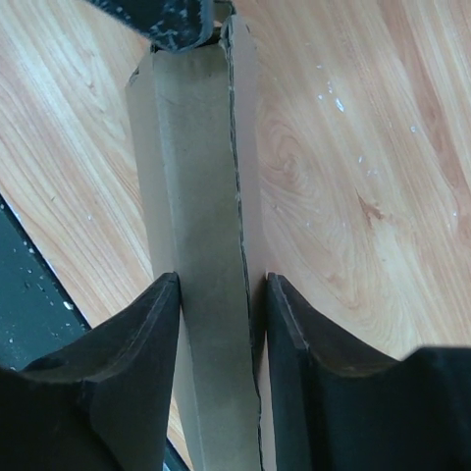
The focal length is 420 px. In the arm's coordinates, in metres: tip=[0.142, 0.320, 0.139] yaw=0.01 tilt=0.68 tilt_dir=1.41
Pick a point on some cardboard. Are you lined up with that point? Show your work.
Cardboard: at (191, 88)
Spot straight below the gripper: (203, 283)
Gap right in the picture ≈ -0.003 m
Gap up in the picture ≈ 0.064 m
Picture right, in the arm's axes = (cos(yaw), sin(yaw)) = (cos(0.01), sin(0.01)) = (1.000, 0.010)
Picture up, in the arm's axes = (-sin(yaw), cos(yaw)) = (-0.010, 1.000)
Move = gap right * picture right + gap up * picture up = -0.003 * (1.000, 0.010) + 0.064 * (-0.010, 1.000) = (-0.004, 0.064) m
New position = tip + move = (0.142, 0.320) + (-0.004, 0.064) = (0.138, 0.384) m
Distance to move = sqrt((-0.004)^2 + 0.064^2) = 0.064 m
Lined up (within 0.02 m)? 0.064 >= 0.02, so no
